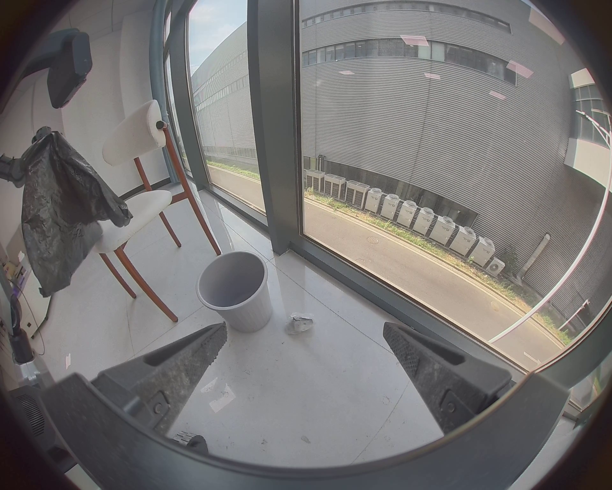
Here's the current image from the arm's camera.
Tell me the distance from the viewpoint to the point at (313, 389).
It's roughly 404mm from the lens.
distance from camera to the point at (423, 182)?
About 380mm from the camera.
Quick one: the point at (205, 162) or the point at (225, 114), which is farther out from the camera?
That would be the point at (205, 162).
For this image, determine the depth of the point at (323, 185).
I'd estimate 627mm.
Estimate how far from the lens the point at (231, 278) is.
Depth: 580mm.
